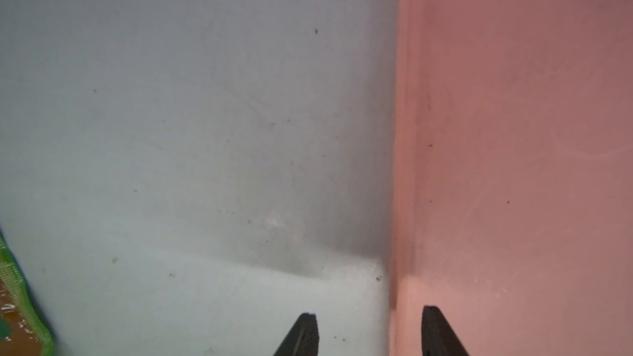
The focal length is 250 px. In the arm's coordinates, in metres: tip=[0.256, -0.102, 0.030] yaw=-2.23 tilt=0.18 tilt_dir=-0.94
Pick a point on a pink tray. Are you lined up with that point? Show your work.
Pink tray: pixel (549, 200)
Where the gripper would land: (349, 284)
Gap right in the image ≈ 0.080 m
Gap up in the image ≈ 0.038 m
Image right, in the arm's axes = (cos(yaw), sin(yaw)) = (cos(-2.23), sin(-2.23)) = (-0.612, -0.790)
Image up, in the arm's axes = (-sin(yaw), cos(yaw)) = (0.790, -0.612)
Move = gap right × image right + gap up × image up = 0.080 × (-0.612, -0.790) + 0.038 × (0.790, -0.612) = (-0.019, -0.086) m
New position = tip + move = (0.256, -0.102) + (-0.019, -0.086) = (0.237, -0.188) m
Length of the move = √((-0.019)² + (-0.086)²) = 0.088 m
Lined up (within 0.02 m)? 0.088 ≥ 0.02, so no
